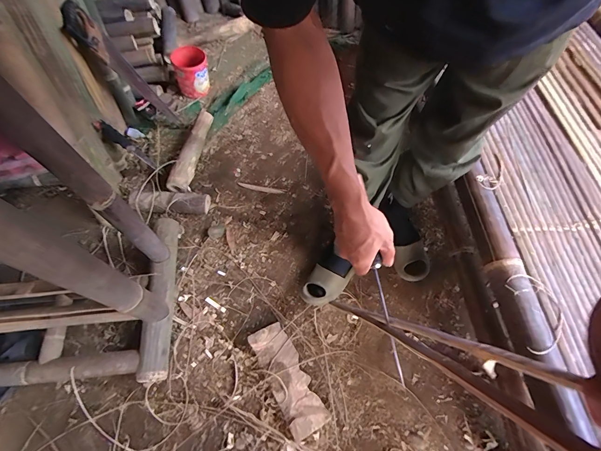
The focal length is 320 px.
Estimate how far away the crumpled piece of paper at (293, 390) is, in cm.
88.4
